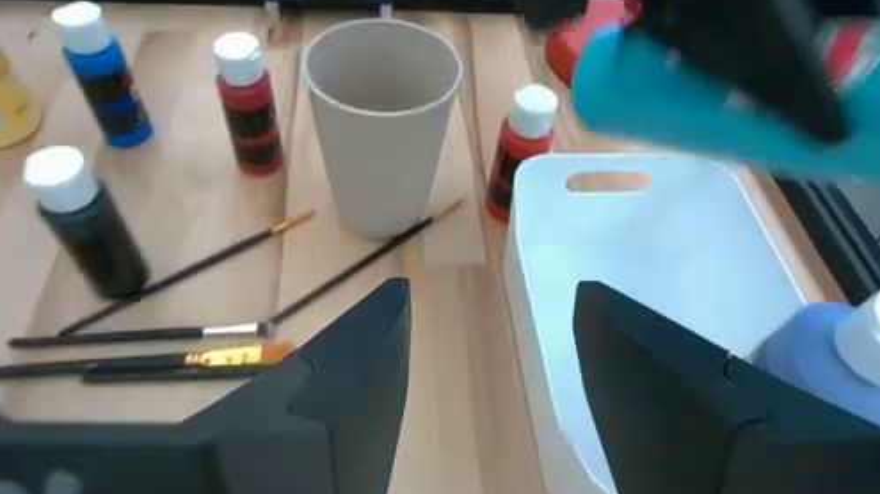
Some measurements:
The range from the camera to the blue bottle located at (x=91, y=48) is 362 mm.
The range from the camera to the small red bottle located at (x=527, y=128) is 350 mm.
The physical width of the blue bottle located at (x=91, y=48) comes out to 32 mm.
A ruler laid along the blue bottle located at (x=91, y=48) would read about 100 mm.
